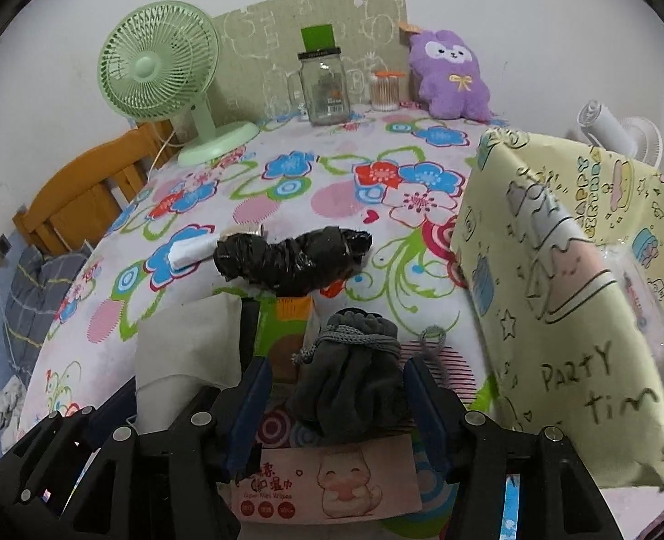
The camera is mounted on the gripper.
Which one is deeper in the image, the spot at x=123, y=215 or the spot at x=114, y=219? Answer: Comparing how far the spot at x=114, y=219 and the spot at x=123, y=215 are from the camera, the farther is the spot at x=114, y=219.
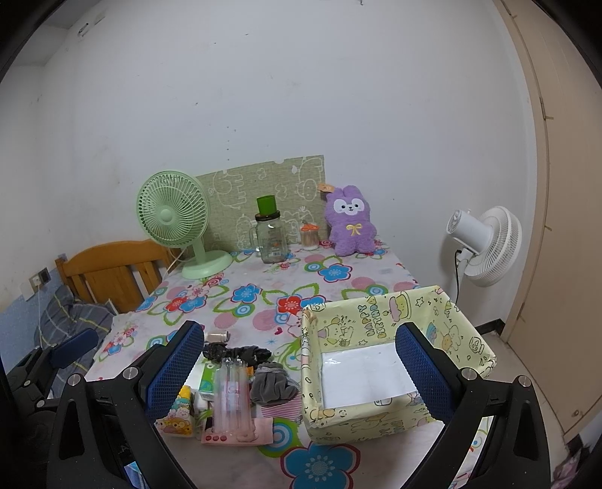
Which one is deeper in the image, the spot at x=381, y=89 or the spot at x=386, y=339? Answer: Comparing how far the spot at x=386, y=339 and the spot at x=381, y=89 are from the camera, the farther is the spot at x=381, y=89.
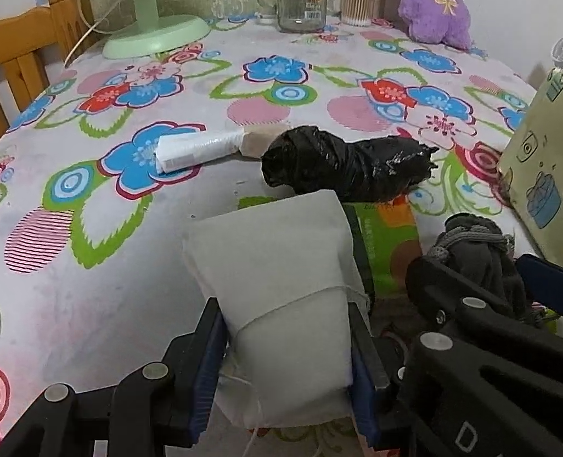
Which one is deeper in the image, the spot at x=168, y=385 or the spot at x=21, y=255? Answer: Comparing how far the spot at x=21, y=255 and the spot at x=168, y=385 are from the camera, the farther is the spot at x=21, y=255.
